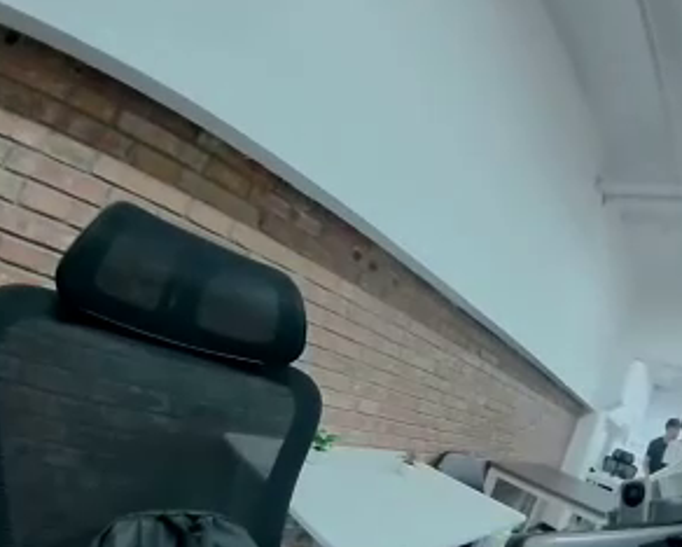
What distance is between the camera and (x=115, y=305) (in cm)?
43.9

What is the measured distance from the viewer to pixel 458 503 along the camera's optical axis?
32.77 inches

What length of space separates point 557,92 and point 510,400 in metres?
1.75

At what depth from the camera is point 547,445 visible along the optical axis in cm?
232.3

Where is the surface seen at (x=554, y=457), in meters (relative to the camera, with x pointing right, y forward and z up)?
(1.911, 2.475, -1.577)

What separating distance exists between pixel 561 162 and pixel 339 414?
5.615 ft

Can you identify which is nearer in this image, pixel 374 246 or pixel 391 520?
pixel 391 520

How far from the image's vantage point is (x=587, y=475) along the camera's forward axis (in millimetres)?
2626

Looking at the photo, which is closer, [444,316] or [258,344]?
[258,344]

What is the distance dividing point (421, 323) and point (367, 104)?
2.581 ft

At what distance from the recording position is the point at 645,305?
278.6cm

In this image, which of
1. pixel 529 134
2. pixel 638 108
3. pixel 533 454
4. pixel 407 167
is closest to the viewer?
pixel 407 167

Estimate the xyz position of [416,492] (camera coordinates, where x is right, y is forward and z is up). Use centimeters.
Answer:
(19.9, 84.1, -60.7)

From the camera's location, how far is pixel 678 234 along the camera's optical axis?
233.0 centimetres

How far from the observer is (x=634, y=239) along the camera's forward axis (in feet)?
8.93

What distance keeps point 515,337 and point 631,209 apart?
6.564 feet

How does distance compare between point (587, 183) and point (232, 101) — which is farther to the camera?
point (587, 183)

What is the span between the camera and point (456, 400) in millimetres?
1510

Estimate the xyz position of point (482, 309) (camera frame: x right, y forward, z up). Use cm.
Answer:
(56.5, 135.2, -12.8)

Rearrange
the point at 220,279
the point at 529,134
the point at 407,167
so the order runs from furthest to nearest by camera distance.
the point at 529,134, the point at 407,167, the point at 220,279

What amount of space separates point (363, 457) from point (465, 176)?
1.05 metres

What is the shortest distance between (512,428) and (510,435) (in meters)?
0.05

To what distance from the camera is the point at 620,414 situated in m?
3.01
